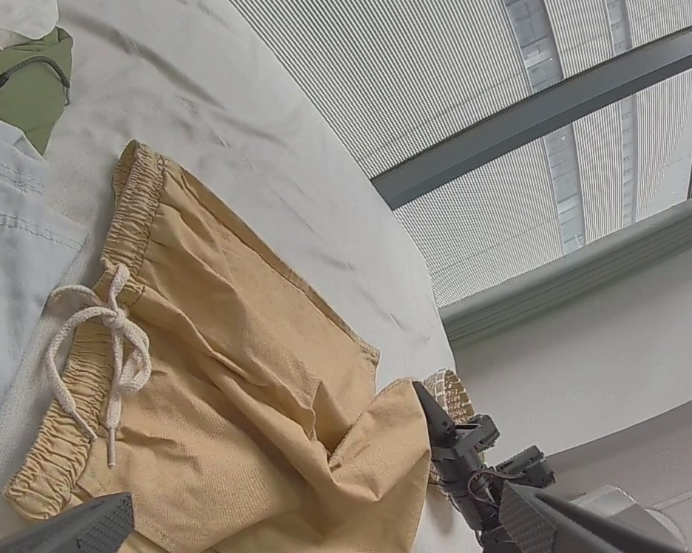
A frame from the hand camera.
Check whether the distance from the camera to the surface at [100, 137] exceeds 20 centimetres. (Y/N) Y
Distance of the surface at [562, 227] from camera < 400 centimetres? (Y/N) Y
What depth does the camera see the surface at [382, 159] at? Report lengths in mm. 1509 millimetres
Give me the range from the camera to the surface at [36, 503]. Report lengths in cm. 12.4 centimetres
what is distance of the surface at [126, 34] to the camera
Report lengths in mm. 369 millimetres
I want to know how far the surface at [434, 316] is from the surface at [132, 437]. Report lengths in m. 1.261 metres
